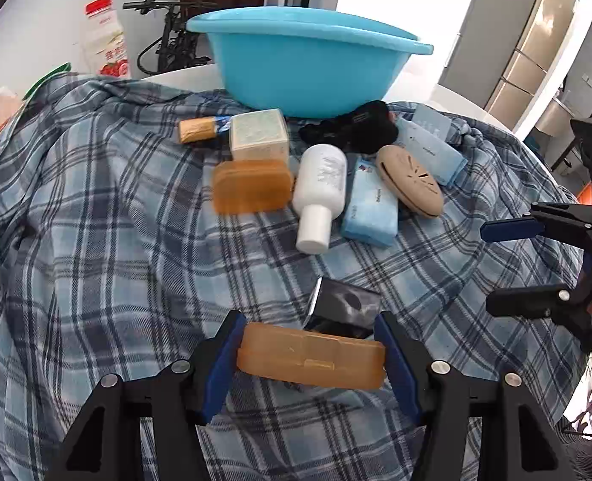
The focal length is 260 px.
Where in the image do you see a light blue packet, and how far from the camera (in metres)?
(370, 209), 0.197 metres

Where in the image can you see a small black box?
[345, 305]

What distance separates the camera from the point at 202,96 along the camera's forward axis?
268 millimetres

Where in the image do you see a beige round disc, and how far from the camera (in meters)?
(408, 181), 0.198 meters

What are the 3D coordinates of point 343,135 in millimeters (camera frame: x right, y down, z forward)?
(46, -106, 245)

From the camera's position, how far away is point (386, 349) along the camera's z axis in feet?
0.306

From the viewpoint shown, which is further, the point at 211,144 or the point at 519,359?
the point at 211,144

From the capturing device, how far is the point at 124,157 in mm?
162

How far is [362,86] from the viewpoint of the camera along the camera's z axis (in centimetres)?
22.9

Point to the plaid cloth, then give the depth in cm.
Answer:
(97,232), 15.7 cm

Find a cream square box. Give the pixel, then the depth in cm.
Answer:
(259, 134), 18.7 cm

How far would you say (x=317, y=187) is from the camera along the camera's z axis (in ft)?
0.605

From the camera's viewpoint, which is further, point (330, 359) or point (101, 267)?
point (101, 267)

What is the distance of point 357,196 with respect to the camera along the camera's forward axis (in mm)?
202

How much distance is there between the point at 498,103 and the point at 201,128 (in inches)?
73.27

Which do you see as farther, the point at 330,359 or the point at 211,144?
the point at 211,144

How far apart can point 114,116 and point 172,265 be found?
15.8cm

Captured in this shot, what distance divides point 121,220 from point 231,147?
0.333 ft

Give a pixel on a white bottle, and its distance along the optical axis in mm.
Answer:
[321, 192], 183 mm

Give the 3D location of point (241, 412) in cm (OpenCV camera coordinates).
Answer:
(-3.4, 10.3, 13.0)

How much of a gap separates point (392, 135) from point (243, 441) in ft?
0.914

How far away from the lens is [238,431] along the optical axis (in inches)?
4.48

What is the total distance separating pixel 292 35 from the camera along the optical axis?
0.510 feet
